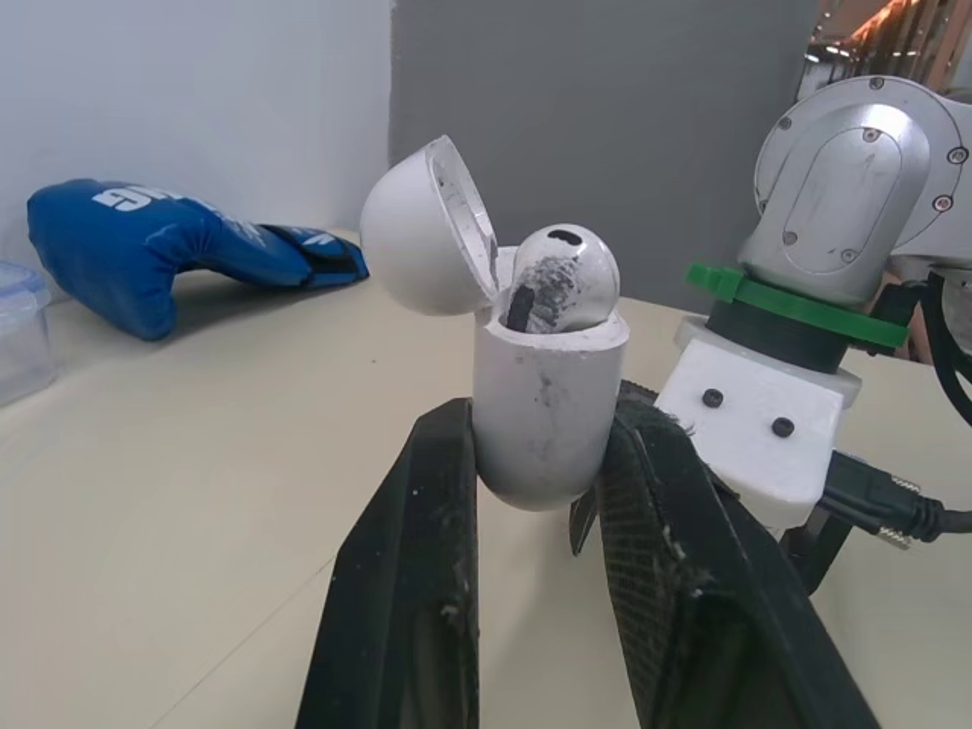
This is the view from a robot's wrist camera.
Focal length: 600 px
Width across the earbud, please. About 13 mm across.
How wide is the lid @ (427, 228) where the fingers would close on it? That'd be about 18 mm.
